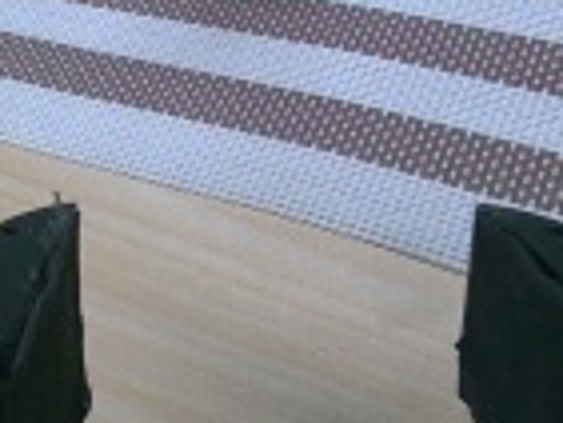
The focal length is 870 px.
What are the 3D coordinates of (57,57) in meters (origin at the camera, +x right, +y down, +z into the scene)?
(-0.048, -0.033, 0.181)

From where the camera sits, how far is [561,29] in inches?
6.41

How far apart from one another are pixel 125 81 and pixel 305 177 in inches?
1.77

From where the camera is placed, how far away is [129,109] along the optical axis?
171 millimetres

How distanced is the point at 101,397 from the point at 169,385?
12 mm

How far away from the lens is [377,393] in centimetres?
13.5

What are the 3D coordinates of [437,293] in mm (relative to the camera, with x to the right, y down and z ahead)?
(24, 13, 142)

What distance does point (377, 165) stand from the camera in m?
0.155

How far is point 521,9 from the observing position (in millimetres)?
167

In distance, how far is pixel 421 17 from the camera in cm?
17.0

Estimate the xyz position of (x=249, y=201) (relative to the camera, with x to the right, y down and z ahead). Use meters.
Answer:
(-0.006, -0.002, 0.155)

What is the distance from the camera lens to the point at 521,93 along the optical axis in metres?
0.157

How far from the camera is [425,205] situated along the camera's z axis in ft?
0.490

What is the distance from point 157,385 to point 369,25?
0.262ft

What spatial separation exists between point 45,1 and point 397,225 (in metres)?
0.096

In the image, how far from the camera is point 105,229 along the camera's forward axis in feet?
0.517
